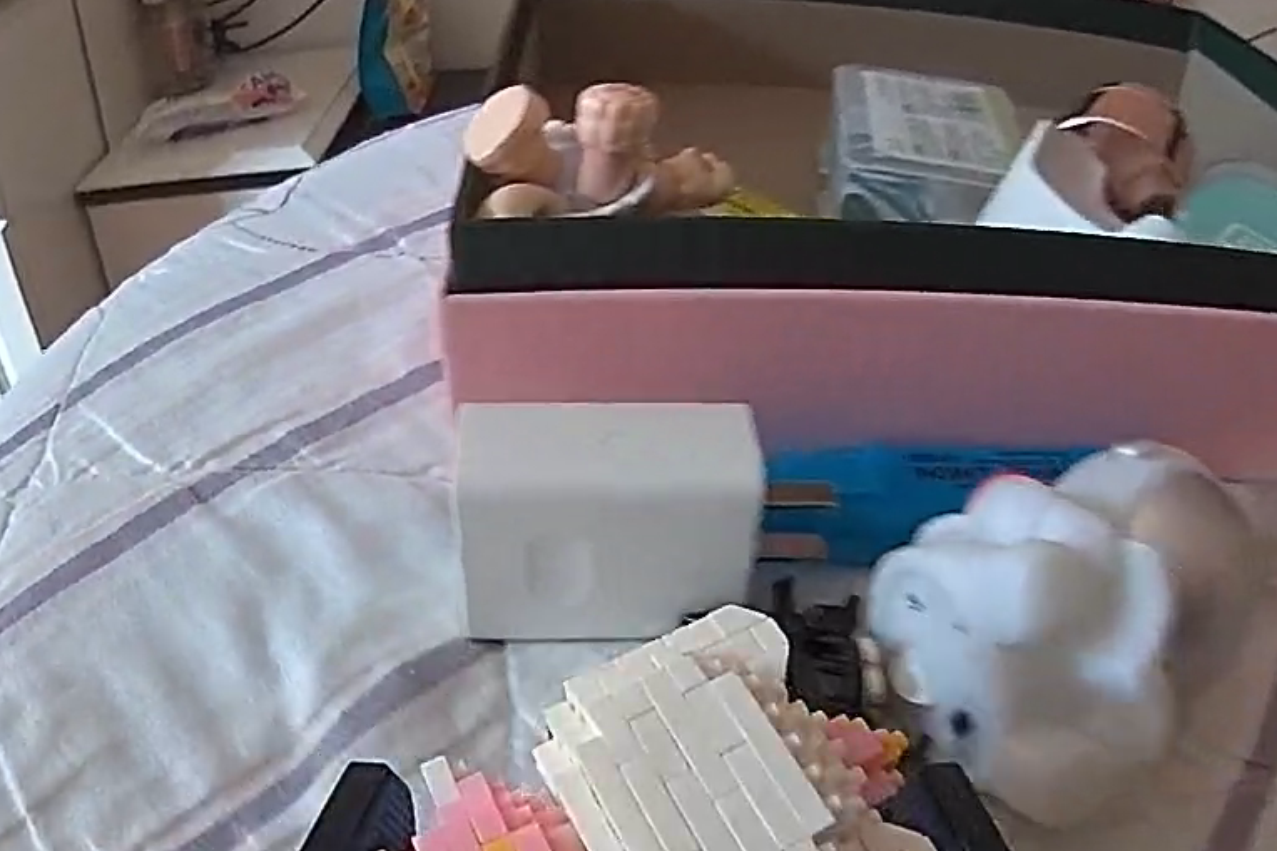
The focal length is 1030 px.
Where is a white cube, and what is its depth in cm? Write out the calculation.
Location: (604, 524)
Edges: (457, 522), (761, 522)
Span in pixels = 761 − 457 = 304 px
Physical span ≈ 4.8 cm
Distance = focal length × physical span / span in pixels = 1030 × 4.8 / 304 = 16.3 cm
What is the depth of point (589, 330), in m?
0.184
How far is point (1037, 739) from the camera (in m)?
0.137
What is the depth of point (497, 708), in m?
0.166
